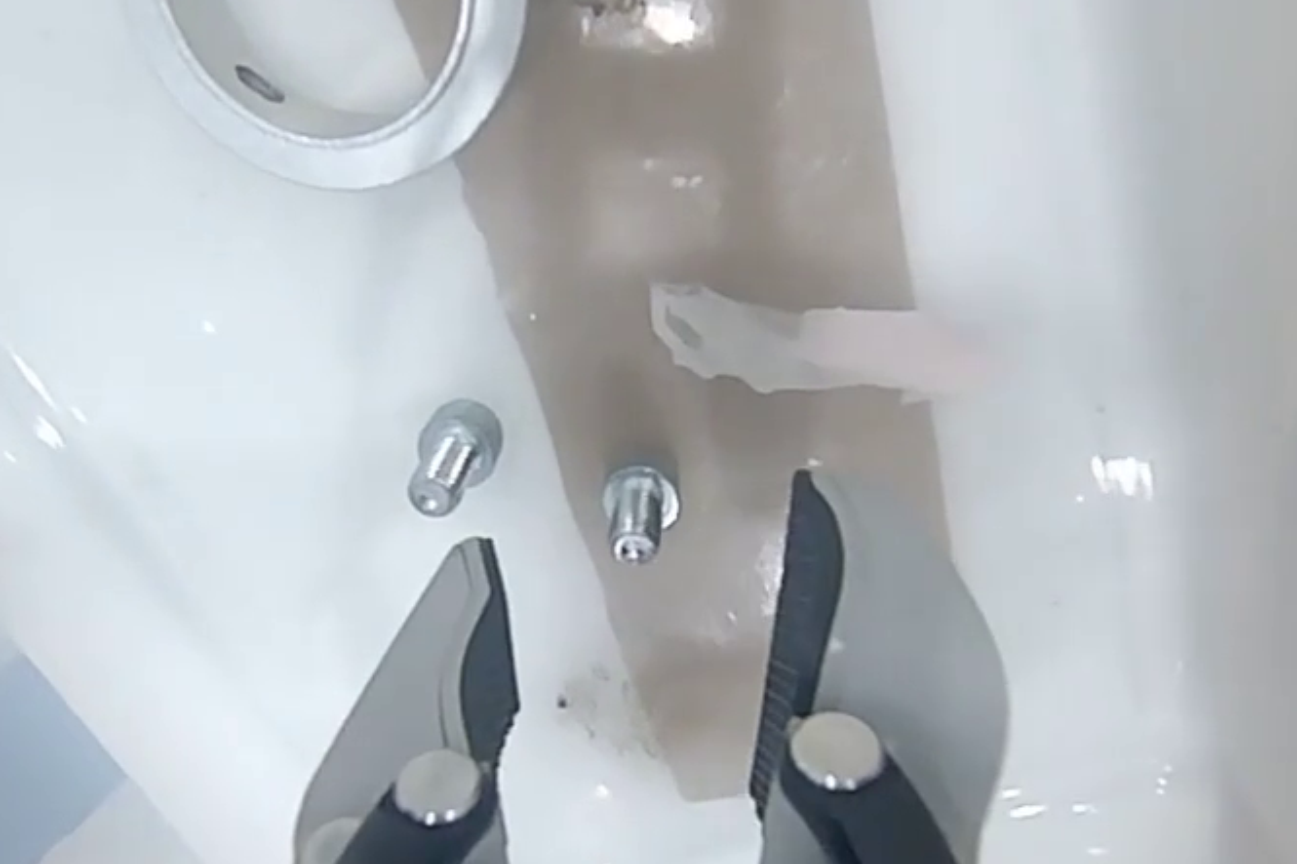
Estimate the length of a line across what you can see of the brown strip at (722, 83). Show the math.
True size: about 5.8 cm
Opposite edges: (462, 180), (873, 27)
Size in pixels = sqrt((873 - 462)^2 + (180 - 27)^2) = 439 px
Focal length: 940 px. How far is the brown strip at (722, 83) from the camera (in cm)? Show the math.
Distance = focal length * true size / size in pixels = 940 * 5.8 / 439 = 12.4 cm
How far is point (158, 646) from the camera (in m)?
0.186
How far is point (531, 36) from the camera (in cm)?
12.1
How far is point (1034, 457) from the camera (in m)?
0.152
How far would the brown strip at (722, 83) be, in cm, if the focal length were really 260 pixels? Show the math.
Distance = focal length * true size / size in pixels = 260 * 5.8 / 439 = 3.4 cm
